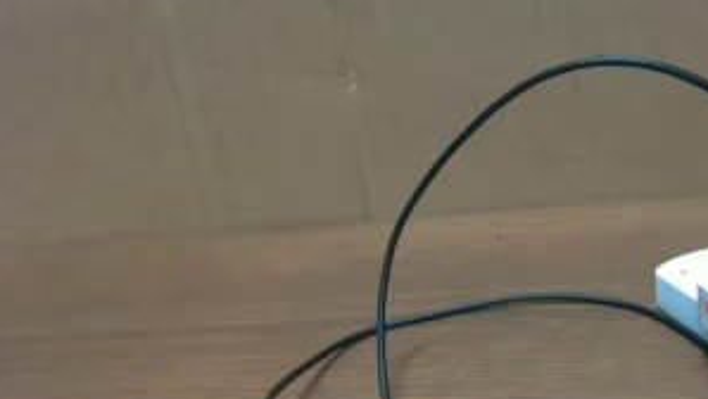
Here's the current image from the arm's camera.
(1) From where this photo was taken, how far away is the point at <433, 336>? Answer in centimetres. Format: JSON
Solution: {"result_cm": 47.4}
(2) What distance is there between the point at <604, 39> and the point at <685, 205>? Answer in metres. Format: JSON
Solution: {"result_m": 0.142}
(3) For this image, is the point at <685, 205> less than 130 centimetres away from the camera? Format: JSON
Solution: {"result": true}
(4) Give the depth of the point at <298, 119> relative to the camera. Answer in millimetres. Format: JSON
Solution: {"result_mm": 648}
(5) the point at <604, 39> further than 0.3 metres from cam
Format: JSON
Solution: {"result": true}
